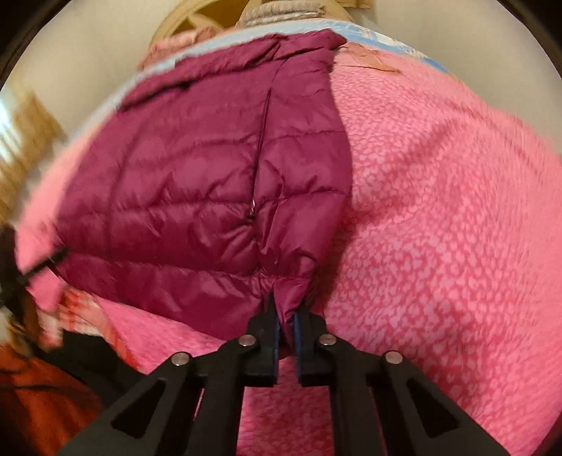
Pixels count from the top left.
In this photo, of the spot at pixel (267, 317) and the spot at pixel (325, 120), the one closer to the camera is the spot at pixel (267, 317).
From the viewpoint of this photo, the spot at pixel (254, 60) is 7.8 inches away.
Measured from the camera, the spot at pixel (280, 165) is 4.7 inches away.
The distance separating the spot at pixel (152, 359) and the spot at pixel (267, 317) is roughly 4.6 inches.
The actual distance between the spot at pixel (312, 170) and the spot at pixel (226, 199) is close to 2.1 inches.
